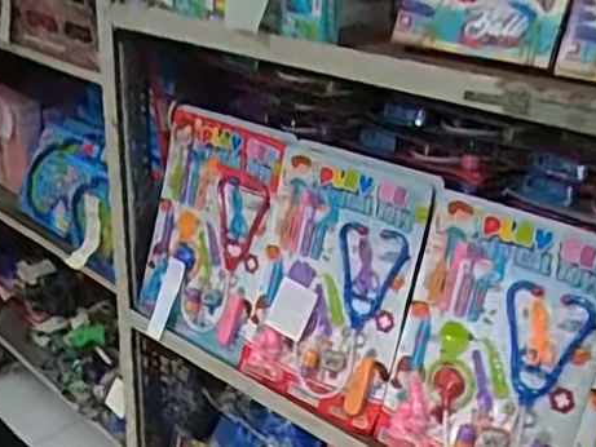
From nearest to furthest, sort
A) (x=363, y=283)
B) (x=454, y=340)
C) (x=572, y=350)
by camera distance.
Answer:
(x=572, y=350) < (x=454, y=340) < (x=363, y=283)

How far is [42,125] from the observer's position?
2.25 m

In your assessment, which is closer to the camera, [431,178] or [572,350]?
[572,350]

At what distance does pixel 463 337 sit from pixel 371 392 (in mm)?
181

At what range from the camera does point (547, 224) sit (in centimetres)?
99.7

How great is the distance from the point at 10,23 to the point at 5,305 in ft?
3.22

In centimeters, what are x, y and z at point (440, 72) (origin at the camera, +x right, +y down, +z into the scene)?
(18.1, -19.1, 93.0)

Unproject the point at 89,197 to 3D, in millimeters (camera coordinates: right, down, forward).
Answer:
(-484, -62, 1722)

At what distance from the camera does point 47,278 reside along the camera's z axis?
2.47 meters

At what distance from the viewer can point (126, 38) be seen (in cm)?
158.3

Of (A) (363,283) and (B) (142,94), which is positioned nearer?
(A) (363,283)

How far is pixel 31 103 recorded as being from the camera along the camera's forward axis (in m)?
2.27

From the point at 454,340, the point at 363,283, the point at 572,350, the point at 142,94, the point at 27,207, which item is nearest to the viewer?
the point at 572,350

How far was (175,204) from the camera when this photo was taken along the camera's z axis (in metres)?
1.52

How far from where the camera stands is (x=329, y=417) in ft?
3.92

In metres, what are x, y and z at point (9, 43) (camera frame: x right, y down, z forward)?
(-0.736, -0.461, 1.895)

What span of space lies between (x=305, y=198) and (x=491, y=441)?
0.52m

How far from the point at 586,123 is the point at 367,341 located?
1.719 feet

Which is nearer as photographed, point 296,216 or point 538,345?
point 538,345

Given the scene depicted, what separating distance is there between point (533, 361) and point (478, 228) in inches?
8.28

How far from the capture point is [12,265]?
101.36 inches

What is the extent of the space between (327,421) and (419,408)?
16.4 centimetres

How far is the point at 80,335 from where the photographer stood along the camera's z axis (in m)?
2.05
